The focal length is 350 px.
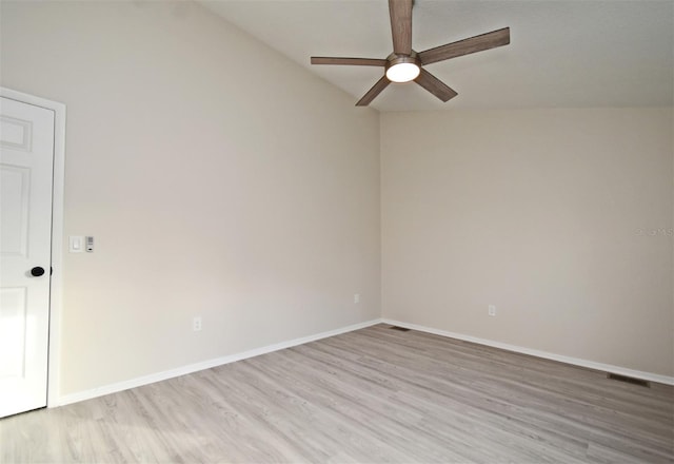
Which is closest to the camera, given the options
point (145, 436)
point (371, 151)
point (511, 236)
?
point (145, 436)

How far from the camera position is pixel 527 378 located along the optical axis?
2.96 meters

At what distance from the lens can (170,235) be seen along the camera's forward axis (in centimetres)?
295

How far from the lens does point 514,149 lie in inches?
148

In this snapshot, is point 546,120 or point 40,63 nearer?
point 40,63

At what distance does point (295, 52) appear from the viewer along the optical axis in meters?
3.73

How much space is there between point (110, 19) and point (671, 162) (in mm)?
4666

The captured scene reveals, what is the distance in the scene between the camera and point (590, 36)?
2.26 meters

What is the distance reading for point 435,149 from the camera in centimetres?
443

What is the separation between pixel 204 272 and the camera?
10.4 ft

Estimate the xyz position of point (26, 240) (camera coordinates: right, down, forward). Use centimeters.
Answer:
(-205, 6, 229)

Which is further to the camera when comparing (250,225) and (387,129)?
(387,129)

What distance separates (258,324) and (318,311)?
849 millimetres

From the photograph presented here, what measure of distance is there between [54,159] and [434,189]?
3799mm

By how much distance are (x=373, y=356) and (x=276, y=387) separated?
1.12 metres

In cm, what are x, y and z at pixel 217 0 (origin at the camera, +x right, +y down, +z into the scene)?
(-105, -203, 306)

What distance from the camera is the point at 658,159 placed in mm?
2979

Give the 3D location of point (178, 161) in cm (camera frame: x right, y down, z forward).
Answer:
(-137, -61, 301)

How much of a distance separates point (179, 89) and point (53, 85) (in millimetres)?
891

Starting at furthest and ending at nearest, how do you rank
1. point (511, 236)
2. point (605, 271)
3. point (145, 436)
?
point (511, 236)
point (605, 271)
point (145, 436)

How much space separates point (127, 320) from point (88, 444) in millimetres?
944

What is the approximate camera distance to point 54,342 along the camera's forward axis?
2.37 meters

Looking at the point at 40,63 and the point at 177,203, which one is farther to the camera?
the point at 177,203
